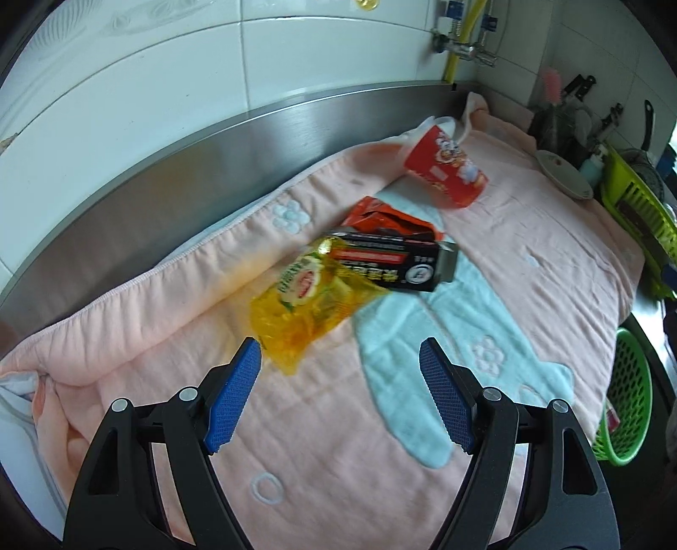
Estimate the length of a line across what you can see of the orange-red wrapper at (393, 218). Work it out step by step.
True span ≈ 8.8 cm
Edges: (348, 212), (433, 224)
Span in the image = √((433 - 348)² + (224 - 212)²) = 86 px
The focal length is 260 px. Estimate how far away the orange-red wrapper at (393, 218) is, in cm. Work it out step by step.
Depth = focal length · true span / span in the image = 260 · 8.8 / 86 = 26.6 cm
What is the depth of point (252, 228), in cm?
25.5
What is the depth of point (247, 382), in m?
0.093
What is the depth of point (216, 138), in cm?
20.5
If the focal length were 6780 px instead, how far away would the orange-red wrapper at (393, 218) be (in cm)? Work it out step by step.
Depth = focal length · true span / span in the image = 6780 · 8.8 / 86 = 693.8 cm
